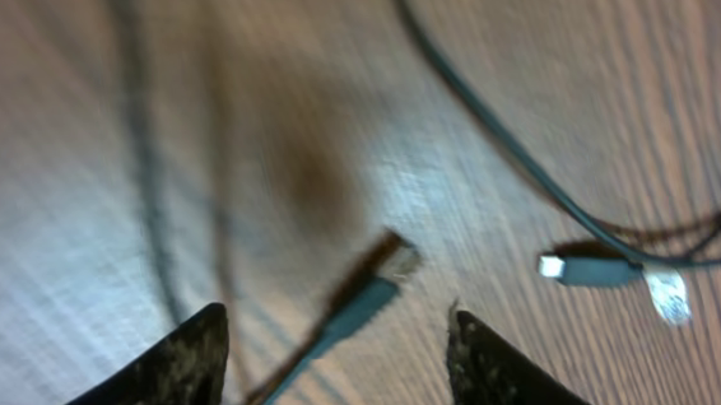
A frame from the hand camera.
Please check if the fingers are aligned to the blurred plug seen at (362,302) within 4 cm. yes
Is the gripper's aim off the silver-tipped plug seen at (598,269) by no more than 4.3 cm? no
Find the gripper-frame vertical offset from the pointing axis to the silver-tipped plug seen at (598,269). down: 2.1 cm
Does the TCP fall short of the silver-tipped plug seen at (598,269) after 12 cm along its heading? no
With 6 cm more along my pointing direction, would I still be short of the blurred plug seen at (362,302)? no
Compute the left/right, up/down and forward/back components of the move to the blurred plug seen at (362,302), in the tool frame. right: 0.7 cm, then down: 2.4 cm, then forward: 3.5 cm
